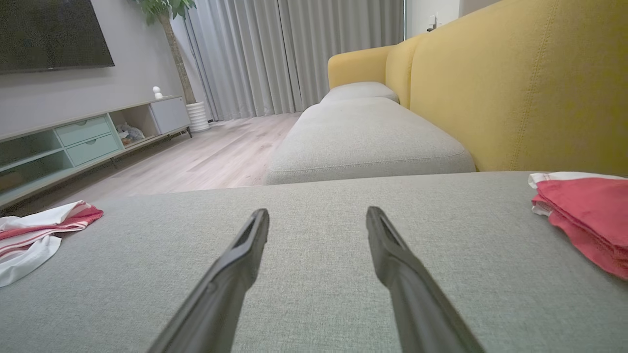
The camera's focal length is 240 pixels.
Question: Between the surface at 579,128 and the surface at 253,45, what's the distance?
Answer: About 149.9 in

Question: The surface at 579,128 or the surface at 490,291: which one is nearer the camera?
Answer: The surface at 490,291

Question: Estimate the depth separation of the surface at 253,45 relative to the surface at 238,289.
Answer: About 130.2 in

